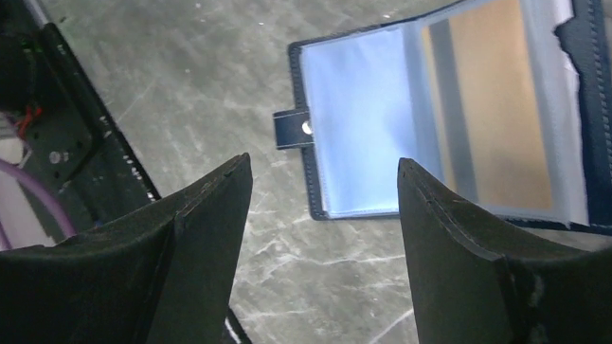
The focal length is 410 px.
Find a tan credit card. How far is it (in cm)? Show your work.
Location: (474, 43)
Endpoints: (469, 10), (502, 206)
Size in the image = √((502 - 469)² + (206 - 10)²) = 199 px
Real size ≈ 8.7 cm
Distance from the camera = focal length · real size / size in the image = 410 · 8.7 / 199 = 17.9 cm
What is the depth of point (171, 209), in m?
0.09
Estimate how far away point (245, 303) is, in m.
0.27
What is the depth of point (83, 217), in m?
0.33
